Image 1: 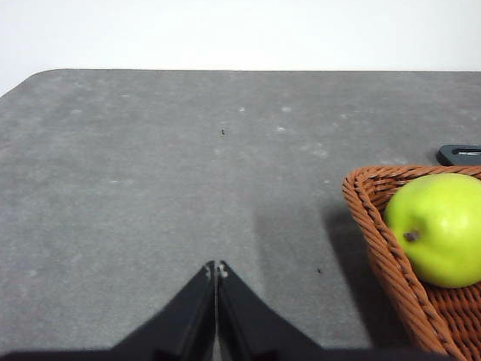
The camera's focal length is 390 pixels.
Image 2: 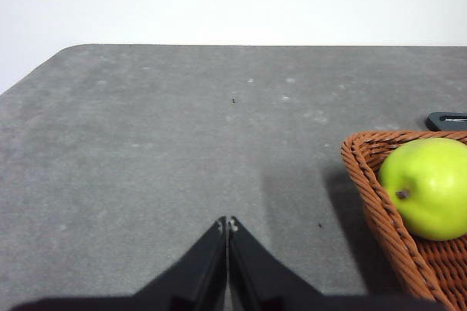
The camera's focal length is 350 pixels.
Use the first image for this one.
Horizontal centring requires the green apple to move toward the left.
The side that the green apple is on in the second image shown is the right.
